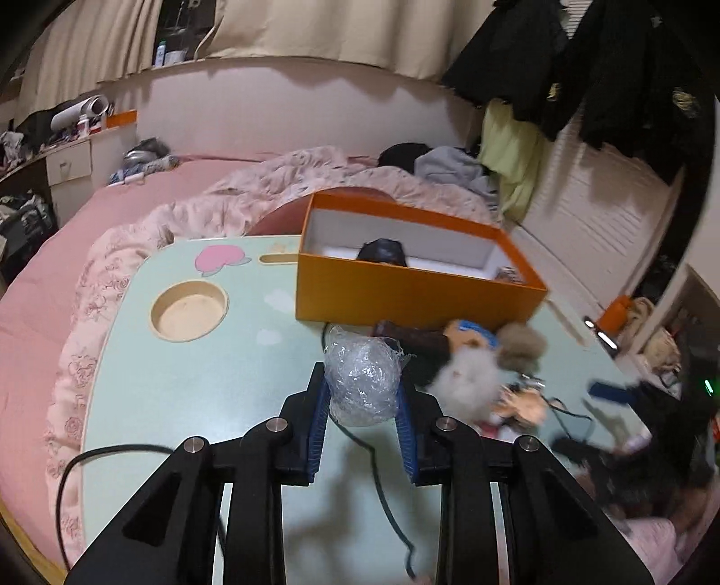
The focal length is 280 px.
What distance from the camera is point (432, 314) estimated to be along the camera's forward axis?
228 mm

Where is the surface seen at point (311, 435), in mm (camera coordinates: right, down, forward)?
(-15, 39, 78)

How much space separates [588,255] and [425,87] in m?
0.957

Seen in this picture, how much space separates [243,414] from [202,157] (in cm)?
125.9

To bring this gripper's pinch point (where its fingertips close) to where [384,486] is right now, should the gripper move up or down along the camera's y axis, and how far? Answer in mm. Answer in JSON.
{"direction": "down", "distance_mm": 74}

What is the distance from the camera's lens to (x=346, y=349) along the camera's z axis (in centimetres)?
12.0

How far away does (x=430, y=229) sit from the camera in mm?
301

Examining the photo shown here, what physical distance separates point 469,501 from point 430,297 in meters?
0.177

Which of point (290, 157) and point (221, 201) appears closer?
point (221, 201)

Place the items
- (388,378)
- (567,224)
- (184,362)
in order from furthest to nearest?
(567,224) → (184,362) → (388,378)

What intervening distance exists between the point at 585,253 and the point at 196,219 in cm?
112.4

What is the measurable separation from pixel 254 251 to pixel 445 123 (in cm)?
121.7

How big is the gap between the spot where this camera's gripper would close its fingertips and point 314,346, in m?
0.086

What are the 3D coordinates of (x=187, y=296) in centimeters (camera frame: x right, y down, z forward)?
(-16.3, -1.3, 22.4)

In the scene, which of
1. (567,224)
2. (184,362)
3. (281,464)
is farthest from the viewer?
(567,224)

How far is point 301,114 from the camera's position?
0.921m

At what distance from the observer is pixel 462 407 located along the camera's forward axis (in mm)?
149

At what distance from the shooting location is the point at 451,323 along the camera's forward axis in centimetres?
21.6

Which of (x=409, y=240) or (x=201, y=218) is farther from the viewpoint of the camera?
(x=201, y=218)

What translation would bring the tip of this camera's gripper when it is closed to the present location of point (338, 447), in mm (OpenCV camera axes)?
(-12, 52, 27)

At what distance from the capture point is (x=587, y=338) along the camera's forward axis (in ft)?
0.990

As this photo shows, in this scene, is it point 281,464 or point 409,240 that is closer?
point 281,464

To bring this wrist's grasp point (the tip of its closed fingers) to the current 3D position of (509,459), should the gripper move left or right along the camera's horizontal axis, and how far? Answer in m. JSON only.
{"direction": "right", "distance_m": 0.045}

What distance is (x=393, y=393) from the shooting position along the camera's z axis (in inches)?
4.29

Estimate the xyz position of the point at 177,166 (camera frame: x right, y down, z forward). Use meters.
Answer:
(-0.785, -0.624, 0.872)

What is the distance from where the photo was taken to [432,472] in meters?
0.064

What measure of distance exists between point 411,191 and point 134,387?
97.8 centimetres
